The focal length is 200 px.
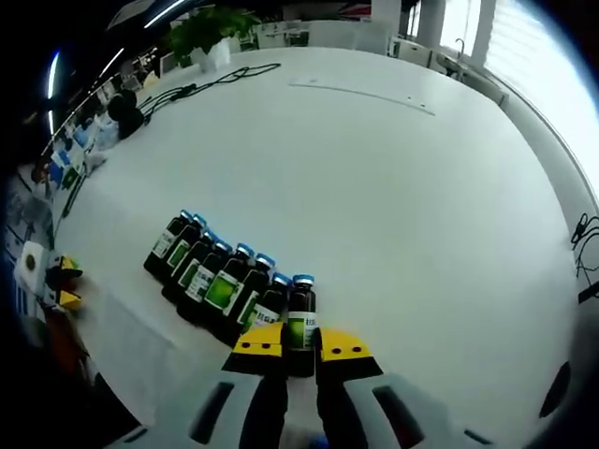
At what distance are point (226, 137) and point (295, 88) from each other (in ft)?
0.608

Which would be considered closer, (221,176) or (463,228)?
(463,228)

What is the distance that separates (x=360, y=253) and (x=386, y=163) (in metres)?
0.114

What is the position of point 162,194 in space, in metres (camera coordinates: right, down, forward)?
(-0.183, -0.045, 0.195)

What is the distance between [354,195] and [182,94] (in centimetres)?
57.8

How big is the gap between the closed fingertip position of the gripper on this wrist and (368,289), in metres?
0.036

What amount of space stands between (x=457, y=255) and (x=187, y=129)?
424 mm

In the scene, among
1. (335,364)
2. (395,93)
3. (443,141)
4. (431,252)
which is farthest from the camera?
(395,93)

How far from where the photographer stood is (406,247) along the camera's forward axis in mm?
151

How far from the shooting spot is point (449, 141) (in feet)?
0.740

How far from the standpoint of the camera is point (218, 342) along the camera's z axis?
11.9 centimetres

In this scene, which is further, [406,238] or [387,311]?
[406,238]

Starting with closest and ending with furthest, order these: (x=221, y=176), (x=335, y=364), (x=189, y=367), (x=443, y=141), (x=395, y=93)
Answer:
(x=335, y=364)
(x=189, y=367)
(x=221, y=176)
(x=443, y=141)
(x=395, y=93)

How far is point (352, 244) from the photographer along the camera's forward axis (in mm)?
154

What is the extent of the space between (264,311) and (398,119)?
0.309 meters

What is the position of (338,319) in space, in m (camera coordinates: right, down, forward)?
(0.021, 0.062, 0.127)

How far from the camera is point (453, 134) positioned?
23.8 centimetres

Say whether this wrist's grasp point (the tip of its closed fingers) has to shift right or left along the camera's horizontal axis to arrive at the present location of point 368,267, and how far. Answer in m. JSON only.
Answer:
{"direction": "right", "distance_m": 0.034}

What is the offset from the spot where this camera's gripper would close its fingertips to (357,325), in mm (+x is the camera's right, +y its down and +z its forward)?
(23, 12, -4)

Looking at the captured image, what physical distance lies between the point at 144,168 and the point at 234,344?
0.305 meters

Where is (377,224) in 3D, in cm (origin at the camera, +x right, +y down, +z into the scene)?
(5.9, -0.5, 16.2)

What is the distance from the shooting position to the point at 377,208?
0.170 m

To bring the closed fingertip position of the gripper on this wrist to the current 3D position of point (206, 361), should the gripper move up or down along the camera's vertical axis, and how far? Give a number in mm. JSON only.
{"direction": "down", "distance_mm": 45}

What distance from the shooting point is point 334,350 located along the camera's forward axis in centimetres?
7.8

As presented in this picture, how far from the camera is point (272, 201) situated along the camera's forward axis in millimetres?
178

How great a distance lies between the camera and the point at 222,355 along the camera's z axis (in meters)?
0.114

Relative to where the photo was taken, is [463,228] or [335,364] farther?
[463,228]
